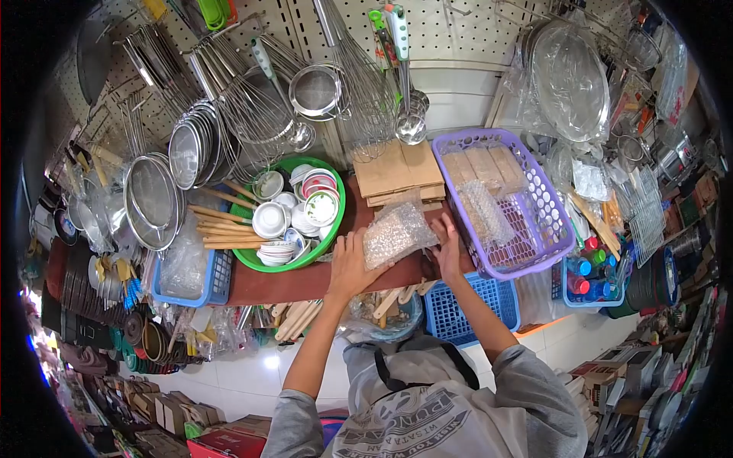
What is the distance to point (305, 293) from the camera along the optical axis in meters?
0.634

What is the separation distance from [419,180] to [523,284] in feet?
2.824

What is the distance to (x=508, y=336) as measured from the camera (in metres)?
0.387

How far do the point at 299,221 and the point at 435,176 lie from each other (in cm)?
36.7

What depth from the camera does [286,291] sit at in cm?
63.1

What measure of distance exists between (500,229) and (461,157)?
0.252m

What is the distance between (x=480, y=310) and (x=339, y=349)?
1.127 metres

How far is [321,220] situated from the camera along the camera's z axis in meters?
0.564

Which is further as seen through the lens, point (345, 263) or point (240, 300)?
point (240, 300)

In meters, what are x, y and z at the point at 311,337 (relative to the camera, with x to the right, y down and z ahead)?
(-0.119, 0.196, 0.390)

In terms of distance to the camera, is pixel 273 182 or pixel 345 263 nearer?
pixel 345 263

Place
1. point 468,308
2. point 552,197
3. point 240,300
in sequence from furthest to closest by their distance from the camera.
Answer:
point 240,300, point 552,197, point 468,308

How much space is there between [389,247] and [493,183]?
37.9cm

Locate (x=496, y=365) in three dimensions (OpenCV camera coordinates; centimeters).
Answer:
(24.0, 26.7, 36.4)

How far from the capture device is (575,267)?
0.566 m

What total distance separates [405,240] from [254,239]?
392mm

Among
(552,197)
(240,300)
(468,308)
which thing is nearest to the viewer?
(468,308)

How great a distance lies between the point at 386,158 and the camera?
1.923ft

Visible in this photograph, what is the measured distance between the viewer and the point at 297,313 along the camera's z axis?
93.1 cm

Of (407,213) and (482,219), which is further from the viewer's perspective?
(482,219)

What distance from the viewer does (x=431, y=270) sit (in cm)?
61.8

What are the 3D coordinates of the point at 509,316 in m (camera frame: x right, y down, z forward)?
(0.619, 0.397, 0.910)

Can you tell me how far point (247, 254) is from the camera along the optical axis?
0.548 m
